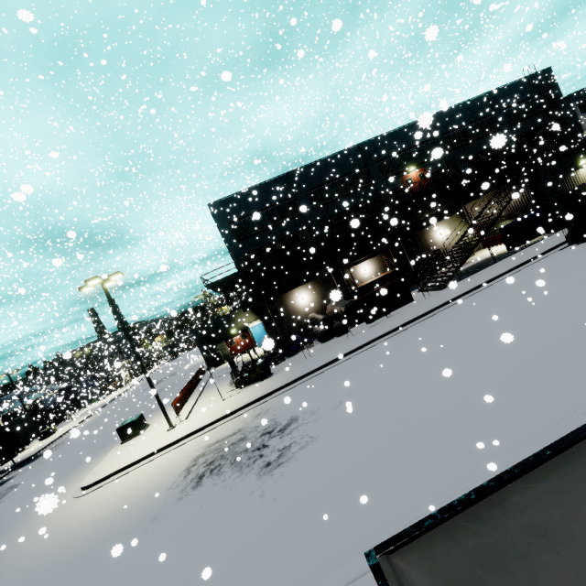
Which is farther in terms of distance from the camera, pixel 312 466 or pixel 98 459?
pixel 98 459

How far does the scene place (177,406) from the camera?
20656 mm

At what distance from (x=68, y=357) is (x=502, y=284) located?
20591 millimetres

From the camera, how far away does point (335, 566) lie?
548cm

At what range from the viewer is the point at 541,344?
9.58 meters

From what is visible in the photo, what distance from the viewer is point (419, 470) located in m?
6.87

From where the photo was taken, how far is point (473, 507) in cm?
152

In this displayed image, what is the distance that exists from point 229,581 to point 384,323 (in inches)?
618

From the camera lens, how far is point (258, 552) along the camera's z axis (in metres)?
6.64

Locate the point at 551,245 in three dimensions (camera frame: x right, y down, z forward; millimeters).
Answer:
(17173, -3131, 19453)

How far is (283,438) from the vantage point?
11.2m

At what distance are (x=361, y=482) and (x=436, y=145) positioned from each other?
110 ft

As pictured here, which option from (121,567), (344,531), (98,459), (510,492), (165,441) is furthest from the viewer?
(98,459)

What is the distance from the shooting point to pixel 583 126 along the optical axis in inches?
2067

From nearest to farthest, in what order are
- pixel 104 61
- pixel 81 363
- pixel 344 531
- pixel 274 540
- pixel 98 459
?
pixel 344 531 → pixel 274 540 → pixel 104 61 → pixel 98 459 → pixel 81 363

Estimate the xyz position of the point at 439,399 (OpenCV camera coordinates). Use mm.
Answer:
(4592, 3333, 9156)

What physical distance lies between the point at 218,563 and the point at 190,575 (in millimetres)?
718

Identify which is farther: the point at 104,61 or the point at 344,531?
the point at 104,61

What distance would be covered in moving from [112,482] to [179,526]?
842cm

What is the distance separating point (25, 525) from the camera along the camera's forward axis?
1427 cm

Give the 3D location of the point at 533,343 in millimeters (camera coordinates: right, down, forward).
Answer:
(8069, 1706, 9836)

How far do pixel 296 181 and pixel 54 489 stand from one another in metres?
29.0

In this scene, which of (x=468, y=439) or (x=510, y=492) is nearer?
(x=510, y=492)
